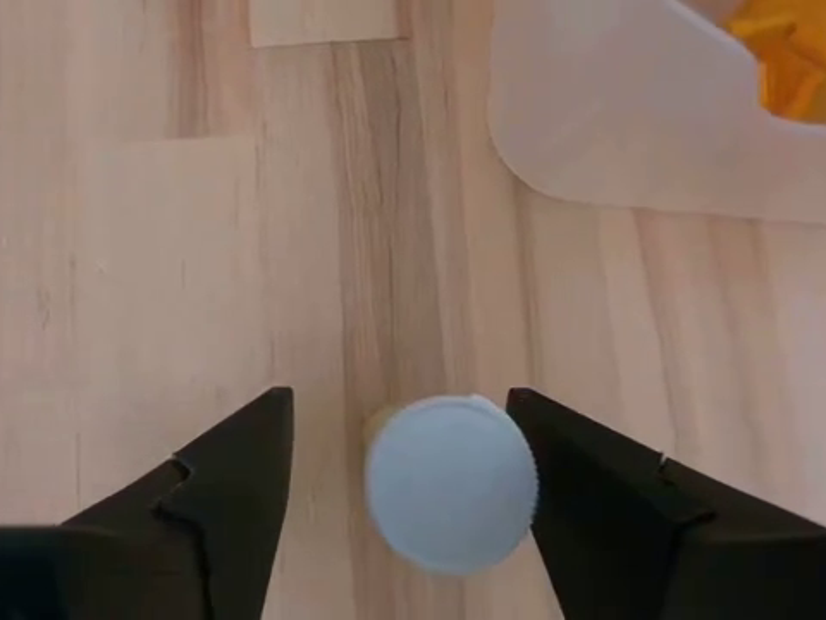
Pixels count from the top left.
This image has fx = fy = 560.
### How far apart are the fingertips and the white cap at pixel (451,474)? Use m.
Around 0.030 m to the white cap at pixel (451,474).

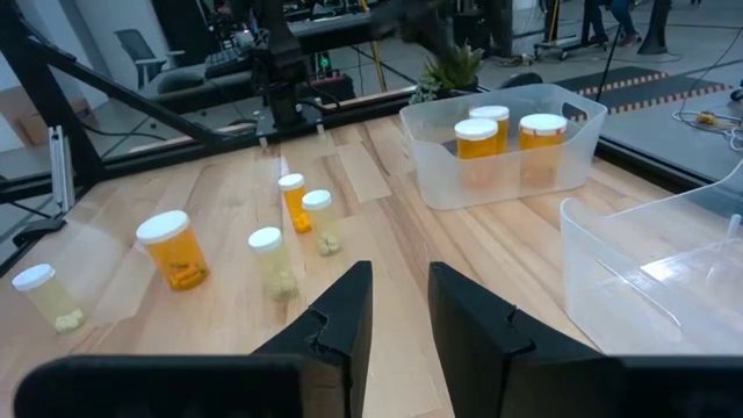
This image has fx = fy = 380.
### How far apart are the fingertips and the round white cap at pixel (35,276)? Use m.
Around 0.341 m to the round white cap at pixel (35,276).

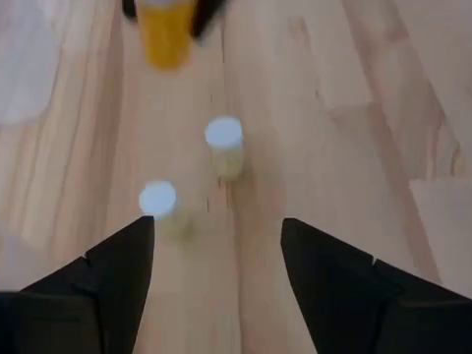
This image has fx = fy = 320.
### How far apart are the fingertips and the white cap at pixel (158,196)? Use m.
Around 0.114 m to the white cap at pixel (158,196).

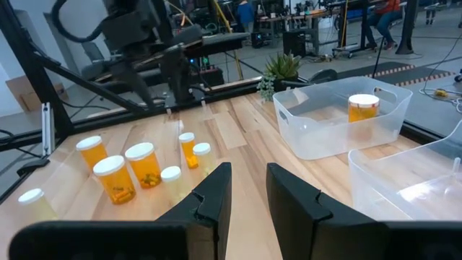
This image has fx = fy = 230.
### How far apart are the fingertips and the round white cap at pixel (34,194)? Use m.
Around 0.348 m to the round white cap at pixel (34,194).

